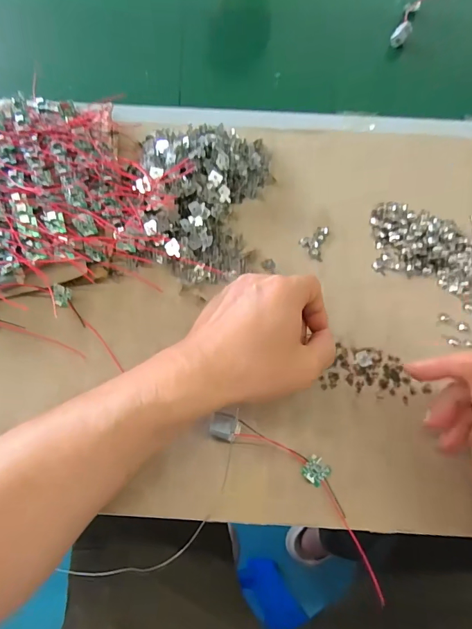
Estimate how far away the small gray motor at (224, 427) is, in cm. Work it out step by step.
Edges: (224, 412), (224, 442)
Actual size ≈ 2.4 cm
Size in pixels = 442 - 412 = 30 px
Focal length ≈ 400 px
Depth = focal length × actual size / size in pixels = 400 × 2.4 / 30 = 32.0 cm
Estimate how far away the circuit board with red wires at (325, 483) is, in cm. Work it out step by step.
Edges: (236, 432), (385, 602)
Actual size ≈ 17.0 cm
Size in pixels = √((385 - 236)² + (602 - 432)²) = 226 px
Depth = focal length × actual size / size in pixels = 400 × 17.0 / 226 = 30.1 cm
